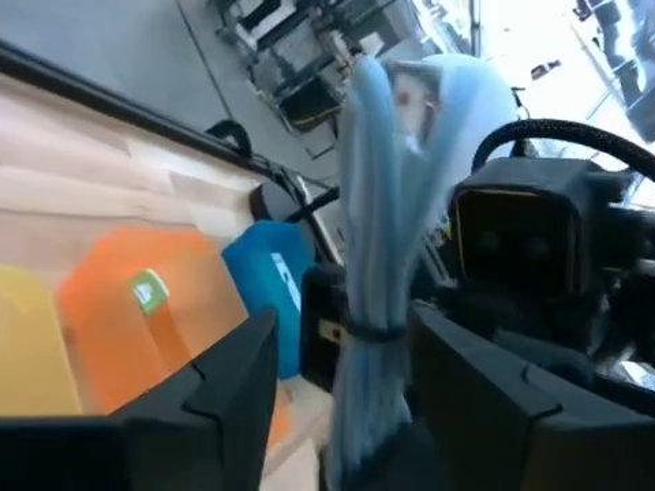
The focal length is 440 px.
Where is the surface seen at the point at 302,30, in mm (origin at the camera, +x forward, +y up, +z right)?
(3732, 1817, -217)

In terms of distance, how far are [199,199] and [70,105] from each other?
17.9cm

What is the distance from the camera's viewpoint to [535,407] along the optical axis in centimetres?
6.1

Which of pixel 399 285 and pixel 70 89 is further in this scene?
pixel 70 89

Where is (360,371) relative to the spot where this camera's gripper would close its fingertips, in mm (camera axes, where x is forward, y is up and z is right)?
(-4, -10, 3)

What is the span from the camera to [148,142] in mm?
495

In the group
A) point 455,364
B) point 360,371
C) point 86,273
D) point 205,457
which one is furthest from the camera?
point 86,273

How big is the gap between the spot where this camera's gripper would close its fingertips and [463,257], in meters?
0.083

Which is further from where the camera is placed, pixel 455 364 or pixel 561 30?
pixel 561 30

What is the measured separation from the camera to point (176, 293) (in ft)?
1.208

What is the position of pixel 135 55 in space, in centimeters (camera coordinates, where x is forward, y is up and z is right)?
(220.3, 97.2, -97.9)

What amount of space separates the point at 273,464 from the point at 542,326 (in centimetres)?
29.5

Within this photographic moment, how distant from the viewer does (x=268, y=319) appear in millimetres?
95

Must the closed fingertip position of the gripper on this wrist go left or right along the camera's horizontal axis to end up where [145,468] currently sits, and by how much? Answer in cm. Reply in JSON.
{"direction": "left", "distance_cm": 1.9}

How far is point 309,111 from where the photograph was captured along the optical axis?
3.720m

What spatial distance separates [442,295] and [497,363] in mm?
91

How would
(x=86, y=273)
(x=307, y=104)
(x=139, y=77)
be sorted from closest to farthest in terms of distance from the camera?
1. (x=86, y=273)
2. (x=139, y=77)
3. (x=307, y=104)

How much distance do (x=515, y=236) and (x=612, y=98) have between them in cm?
437.2

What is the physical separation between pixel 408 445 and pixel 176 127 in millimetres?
523

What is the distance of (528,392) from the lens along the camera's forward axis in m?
0.065

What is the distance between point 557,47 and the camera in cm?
385.7

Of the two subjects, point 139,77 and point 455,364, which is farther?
point 139,77

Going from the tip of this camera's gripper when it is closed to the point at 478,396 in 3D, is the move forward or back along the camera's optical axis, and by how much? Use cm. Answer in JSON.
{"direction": "back", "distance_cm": 3.7}

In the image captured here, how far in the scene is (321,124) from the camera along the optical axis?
151.62 inches

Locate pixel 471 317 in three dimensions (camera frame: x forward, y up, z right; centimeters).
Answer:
(15.4, -2.5, 4.9)

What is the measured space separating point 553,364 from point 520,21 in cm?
461.6

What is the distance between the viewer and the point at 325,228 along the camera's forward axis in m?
0.851
